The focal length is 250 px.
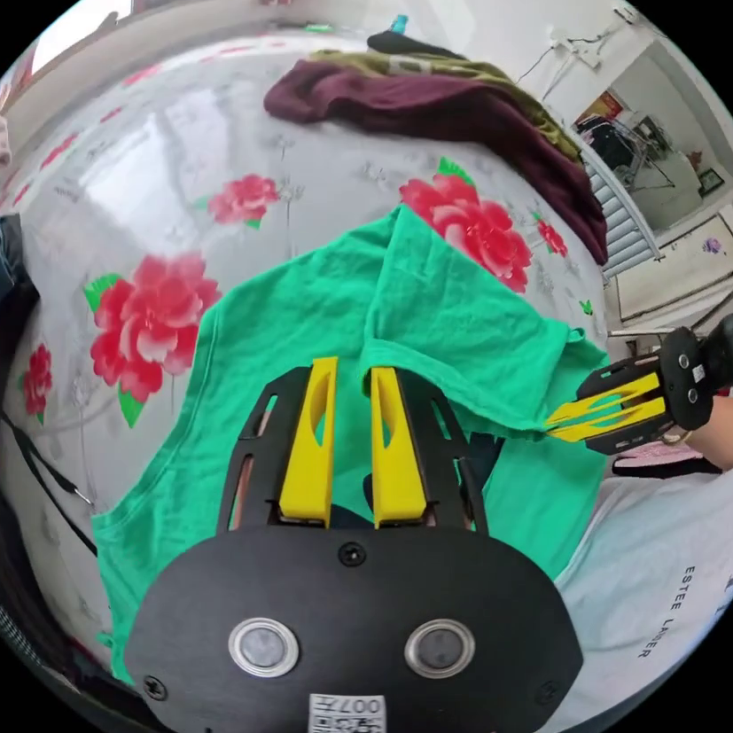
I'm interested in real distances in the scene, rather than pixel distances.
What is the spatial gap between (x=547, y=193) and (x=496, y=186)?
14.3cm

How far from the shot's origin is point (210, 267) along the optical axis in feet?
0.576

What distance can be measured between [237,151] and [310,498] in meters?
0.362

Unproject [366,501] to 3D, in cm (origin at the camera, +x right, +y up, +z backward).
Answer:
(0.1, -9.6, -16.4)

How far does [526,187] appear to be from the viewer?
32.3 centimetres

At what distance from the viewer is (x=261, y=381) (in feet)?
0.527

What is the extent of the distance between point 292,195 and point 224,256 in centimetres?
9.6

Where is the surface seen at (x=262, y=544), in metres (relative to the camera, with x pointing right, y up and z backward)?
(-0.024, -0.042, -0.046)

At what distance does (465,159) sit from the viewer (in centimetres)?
29.3

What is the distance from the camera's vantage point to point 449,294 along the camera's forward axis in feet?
0.650

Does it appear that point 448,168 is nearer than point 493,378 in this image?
No

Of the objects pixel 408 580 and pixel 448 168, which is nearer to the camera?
pixel 408 580

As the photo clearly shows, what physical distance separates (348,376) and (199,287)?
5.62 inches

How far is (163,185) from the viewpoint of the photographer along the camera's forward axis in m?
0.178

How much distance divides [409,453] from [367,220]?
0.727 feet

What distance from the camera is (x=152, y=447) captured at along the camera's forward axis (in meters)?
0.137

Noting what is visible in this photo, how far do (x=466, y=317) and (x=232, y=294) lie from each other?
0.606 feet

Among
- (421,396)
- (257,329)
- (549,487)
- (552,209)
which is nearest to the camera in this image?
(421,396)

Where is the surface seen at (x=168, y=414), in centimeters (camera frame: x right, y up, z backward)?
(-14.5, -3.6, -14.6)

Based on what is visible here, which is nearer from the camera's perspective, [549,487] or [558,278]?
[549,487]

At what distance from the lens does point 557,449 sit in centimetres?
21.0

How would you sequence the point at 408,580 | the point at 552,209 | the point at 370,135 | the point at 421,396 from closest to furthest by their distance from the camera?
the point at 408,580 < the point at 421,396 < the point at 370,135 < the point at 552,209

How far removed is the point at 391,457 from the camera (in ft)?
0.250
